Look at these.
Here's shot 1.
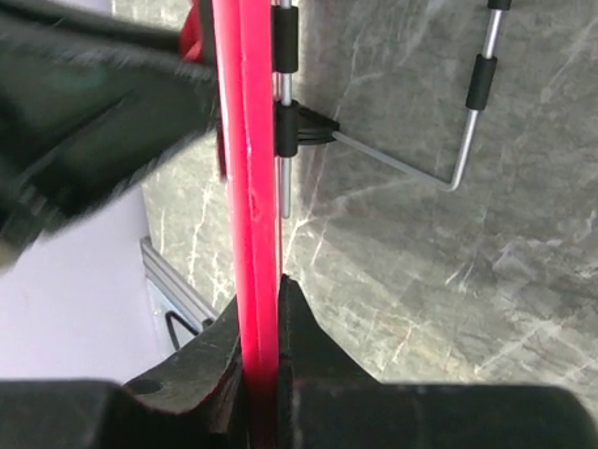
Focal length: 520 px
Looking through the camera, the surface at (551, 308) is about 278mm away.
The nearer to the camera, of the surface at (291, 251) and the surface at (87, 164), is the surface at (87, 164).
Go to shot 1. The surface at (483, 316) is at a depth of 317mm.
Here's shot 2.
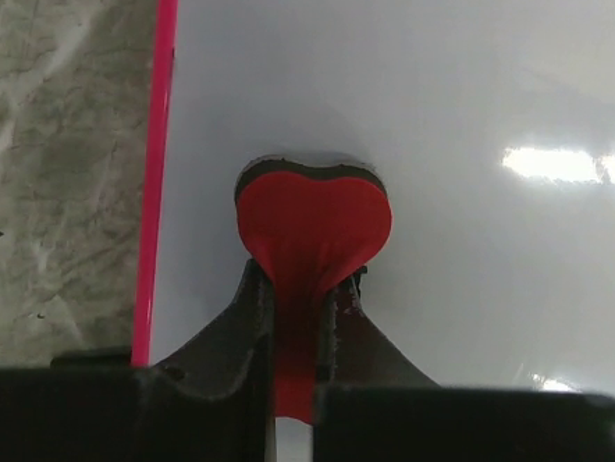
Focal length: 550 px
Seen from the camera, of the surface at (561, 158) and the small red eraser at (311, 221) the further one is the surface at (561, 158).
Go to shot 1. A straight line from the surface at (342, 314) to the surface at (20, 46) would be 345mm long.
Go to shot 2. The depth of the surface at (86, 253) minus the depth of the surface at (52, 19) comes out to 26mm.
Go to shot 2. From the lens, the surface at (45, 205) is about 166mm away.
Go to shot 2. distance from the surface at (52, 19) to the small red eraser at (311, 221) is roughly 95mm
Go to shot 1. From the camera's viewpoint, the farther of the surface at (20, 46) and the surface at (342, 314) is the surface at (342, 314).
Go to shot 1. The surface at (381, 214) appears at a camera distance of 357mm.
